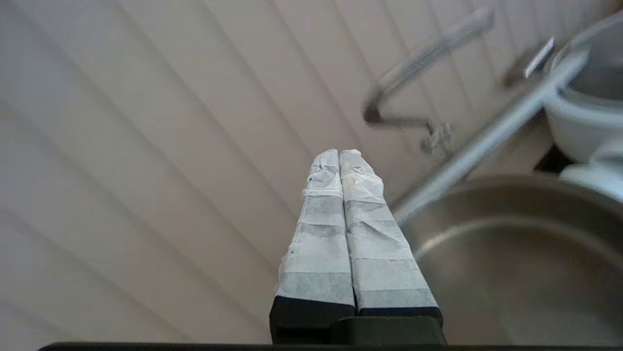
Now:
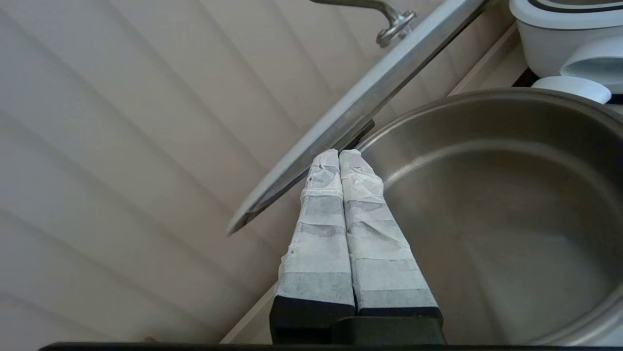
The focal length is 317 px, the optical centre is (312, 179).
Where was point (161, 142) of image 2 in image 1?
[224, 207]
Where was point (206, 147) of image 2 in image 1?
[261, 212]
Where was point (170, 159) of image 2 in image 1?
[230, 221]
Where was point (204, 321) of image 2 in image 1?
out of view
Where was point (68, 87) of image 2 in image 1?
[157, 163]
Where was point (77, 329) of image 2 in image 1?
out of view
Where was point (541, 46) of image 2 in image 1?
[569, 131]
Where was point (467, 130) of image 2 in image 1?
[500, 207]
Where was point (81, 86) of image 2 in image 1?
[167, 161]
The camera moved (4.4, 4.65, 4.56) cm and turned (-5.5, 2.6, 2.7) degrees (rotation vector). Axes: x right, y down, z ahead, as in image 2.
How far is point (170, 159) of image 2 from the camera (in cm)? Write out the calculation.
Match in image 1: (230, 221)
Lens distortion: small
Corrected for the turn = (230, 221) rotated by (5.5, -2.6, -2.7) degrees = (217, 195)
Disparity in x = 217 − 170 = 47 px
Pixels from centre = 217 − 312 = -95 px
Depth = (focal length × move right − pixels from centre × move ahead) ÷ disparity = (317 × 4.4 − (-95) × 4.56) ÷ 47 = (1394.8 − (-433.2)) ÷ 47 = 1828 ÷ 47 = 38.9 cm
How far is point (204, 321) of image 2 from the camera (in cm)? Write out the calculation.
Match in image 1: out of view, so can't triangulate
Depth by eye ≈ 47.8 cm
